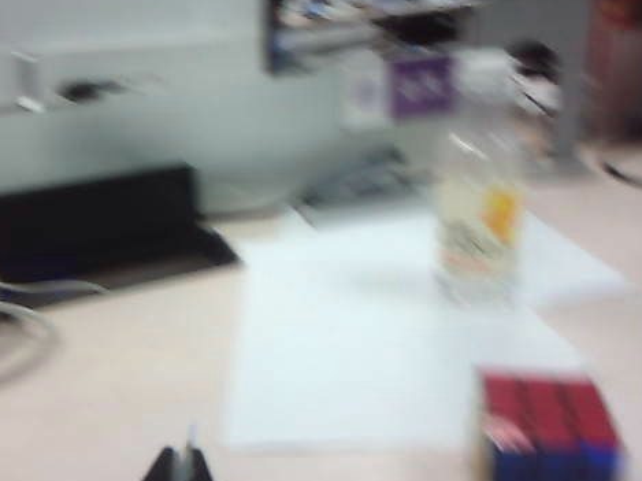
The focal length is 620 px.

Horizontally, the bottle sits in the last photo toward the right.
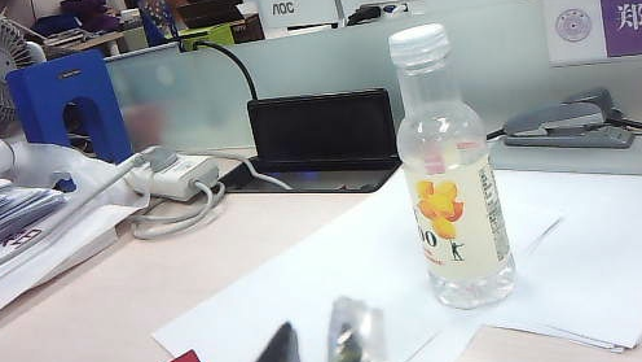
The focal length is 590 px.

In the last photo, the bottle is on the right.
